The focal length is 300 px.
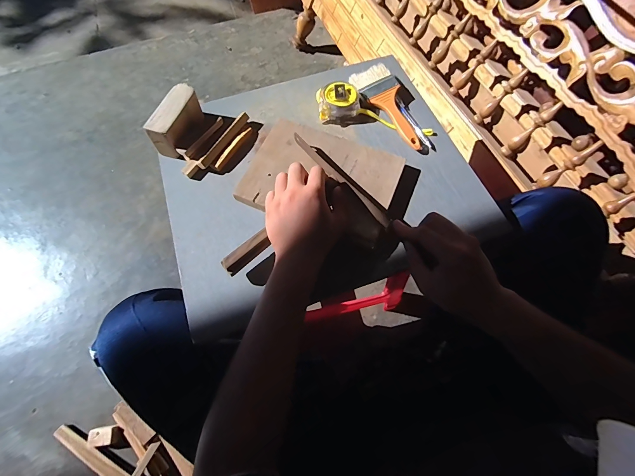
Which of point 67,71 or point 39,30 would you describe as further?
point 39,30

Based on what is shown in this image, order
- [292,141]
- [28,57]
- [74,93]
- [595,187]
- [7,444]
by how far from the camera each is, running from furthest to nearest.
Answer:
[28,57] → [74,93] → [7,444] → [595,187] → [292,141]

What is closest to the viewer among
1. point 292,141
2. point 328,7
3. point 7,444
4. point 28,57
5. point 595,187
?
point 292,141

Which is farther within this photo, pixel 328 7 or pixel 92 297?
pixel 328 7

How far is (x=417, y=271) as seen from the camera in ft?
1.25

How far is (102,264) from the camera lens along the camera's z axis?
0.96 meters

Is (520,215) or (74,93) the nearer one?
(520,215)

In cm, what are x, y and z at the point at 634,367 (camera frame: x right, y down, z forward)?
(34.0, 13.9, 32.6)

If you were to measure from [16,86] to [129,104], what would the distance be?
1.817ft

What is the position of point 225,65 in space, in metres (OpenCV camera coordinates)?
(-0.405, -0.758, 1.335)

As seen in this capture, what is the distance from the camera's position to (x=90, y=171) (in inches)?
44.35

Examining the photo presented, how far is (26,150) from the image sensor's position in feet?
3.83

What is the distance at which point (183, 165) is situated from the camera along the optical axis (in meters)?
0.48

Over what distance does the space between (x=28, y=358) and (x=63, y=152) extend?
2.493 ft

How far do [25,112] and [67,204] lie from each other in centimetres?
54.4

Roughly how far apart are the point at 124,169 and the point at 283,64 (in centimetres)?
79.8

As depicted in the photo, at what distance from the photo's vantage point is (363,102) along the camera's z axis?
518mm

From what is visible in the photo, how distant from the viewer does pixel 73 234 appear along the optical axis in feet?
3.31

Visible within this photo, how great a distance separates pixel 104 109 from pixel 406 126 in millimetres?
1321

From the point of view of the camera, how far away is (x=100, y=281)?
0.94 meters

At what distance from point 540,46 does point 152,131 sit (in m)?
0.76

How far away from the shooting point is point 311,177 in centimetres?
38.7

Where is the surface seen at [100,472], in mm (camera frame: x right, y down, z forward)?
(-513, 555, 717)
